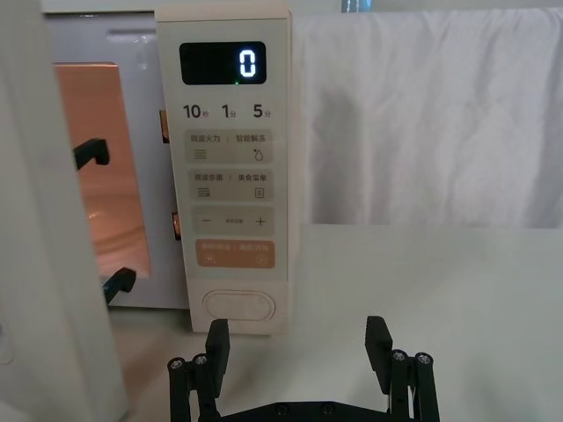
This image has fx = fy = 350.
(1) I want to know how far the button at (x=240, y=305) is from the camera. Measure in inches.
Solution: 10.8
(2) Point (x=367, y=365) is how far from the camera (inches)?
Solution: 10.8
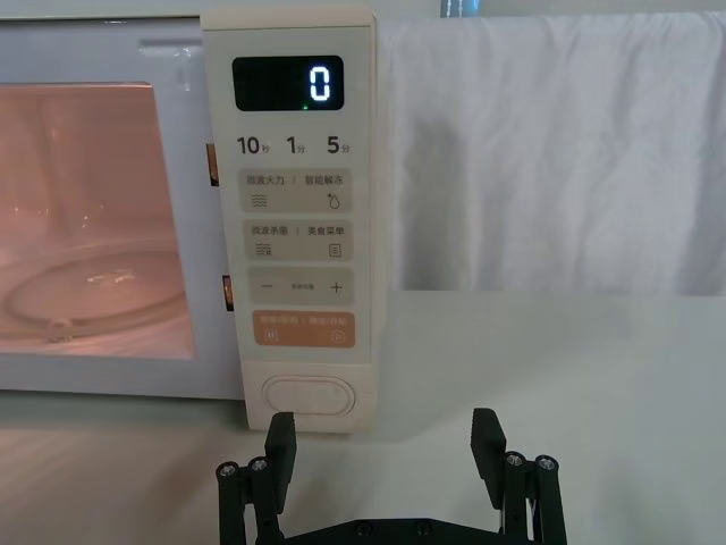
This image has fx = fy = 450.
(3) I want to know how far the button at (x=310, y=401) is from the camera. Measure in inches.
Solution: 10.9
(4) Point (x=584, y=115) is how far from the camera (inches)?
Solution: 21.0
